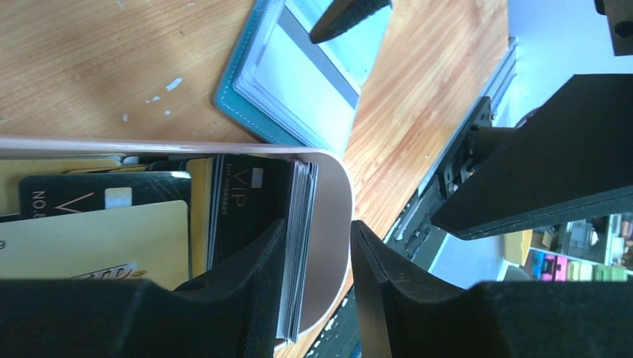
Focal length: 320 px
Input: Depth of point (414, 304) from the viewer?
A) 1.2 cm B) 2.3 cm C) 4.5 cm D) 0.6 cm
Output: C
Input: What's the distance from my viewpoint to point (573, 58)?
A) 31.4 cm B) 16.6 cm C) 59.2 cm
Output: C
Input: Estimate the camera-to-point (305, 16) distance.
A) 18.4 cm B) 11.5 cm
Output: A
